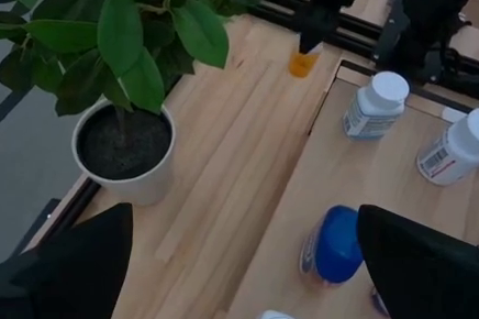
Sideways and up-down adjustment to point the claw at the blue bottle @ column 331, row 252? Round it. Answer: 0.08 m right; 0.12 m down
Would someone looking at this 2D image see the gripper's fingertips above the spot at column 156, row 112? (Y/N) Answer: N
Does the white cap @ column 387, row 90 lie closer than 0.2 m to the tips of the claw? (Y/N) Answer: N
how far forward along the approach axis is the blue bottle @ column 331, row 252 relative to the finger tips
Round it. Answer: 0.15 m
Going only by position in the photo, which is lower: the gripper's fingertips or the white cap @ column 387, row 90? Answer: the gripper's fingertips
